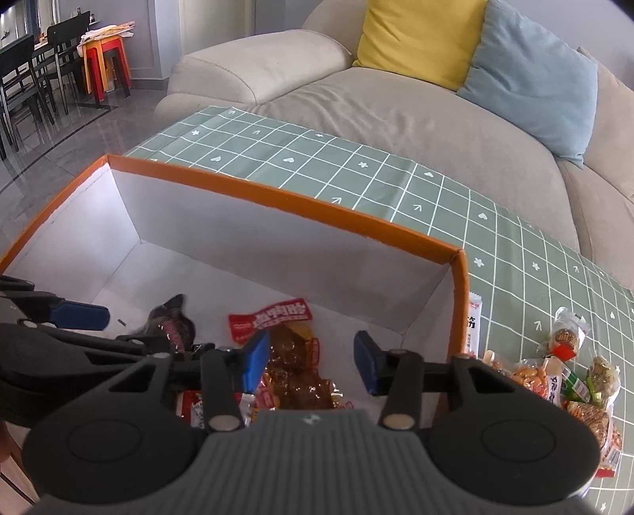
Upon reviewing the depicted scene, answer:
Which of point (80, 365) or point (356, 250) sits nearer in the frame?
point (80, 365)

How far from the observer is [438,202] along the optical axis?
1.226 feet

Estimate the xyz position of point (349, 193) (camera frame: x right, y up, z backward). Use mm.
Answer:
(45, 94, -364)

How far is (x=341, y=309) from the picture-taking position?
0.794 ft

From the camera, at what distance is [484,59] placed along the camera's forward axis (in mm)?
596

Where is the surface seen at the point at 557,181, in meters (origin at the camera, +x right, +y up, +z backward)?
(0.557, 0.198, -0.486)

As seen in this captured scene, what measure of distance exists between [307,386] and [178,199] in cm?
17.1

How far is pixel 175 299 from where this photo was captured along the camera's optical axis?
0.246 meters

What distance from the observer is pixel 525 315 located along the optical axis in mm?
271

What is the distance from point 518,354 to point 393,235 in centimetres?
20.9

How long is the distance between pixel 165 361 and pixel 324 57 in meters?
0.953

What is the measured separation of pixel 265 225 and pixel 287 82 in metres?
0.601

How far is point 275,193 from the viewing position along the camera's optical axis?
7.01 inches

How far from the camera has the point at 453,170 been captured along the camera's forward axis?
43.9cm

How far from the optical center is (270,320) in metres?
0.235

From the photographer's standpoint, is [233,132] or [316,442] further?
[233,132]

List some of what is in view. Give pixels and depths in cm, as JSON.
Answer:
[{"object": "tablecloth", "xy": [357, 174], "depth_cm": 39.0}, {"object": "beige sofa", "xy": [396, 99], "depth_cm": 58.3}]

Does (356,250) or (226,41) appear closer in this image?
(356,250)
